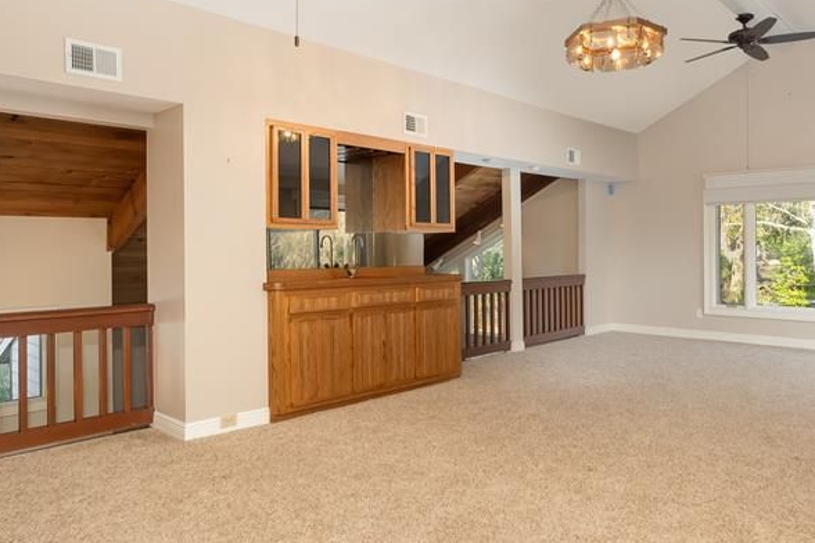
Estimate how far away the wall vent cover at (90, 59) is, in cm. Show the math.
Edges: (65, 55), (122, 65)
Actual size ≈ 33.4 cm
Size in the image = √((122 − 65)² + (65 − 55)²) = 58 px
Focal length ≈ 640 px
Distance = focal length × actual size / size in the image = 640 × 33.4 / 58 = 368.6 cm
